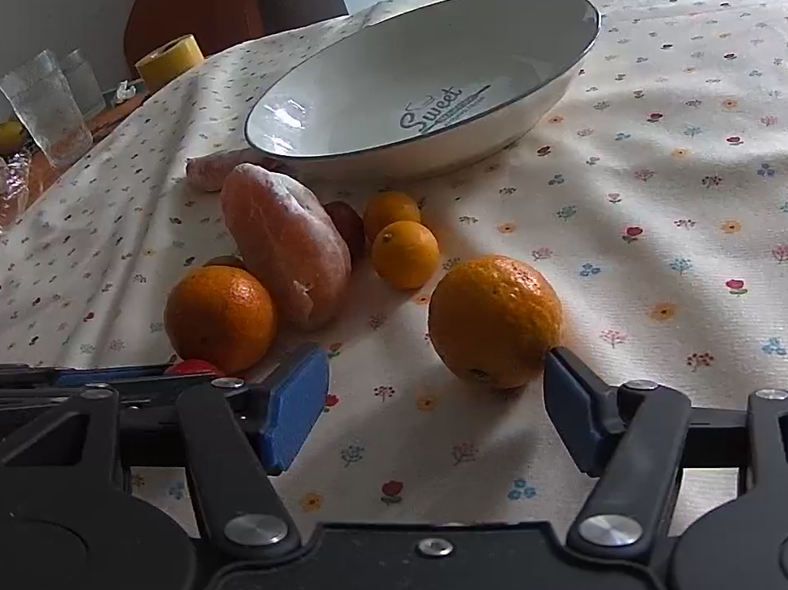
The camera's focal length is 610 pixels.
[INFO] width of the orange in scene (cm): 3.8
